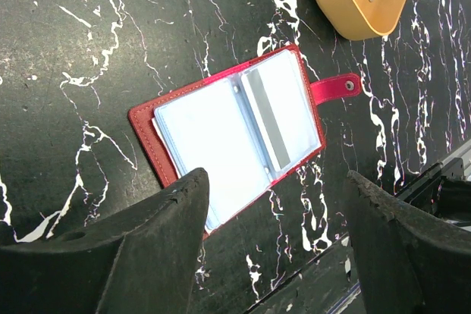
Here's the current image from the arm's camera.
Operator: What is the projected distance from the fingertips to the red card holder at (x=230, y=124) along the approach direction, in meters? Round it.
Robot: Something like 0.08 m.
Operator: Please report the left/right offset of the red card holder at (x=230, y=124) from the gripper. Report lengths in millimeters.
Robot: 34 mm to the left, approximately.
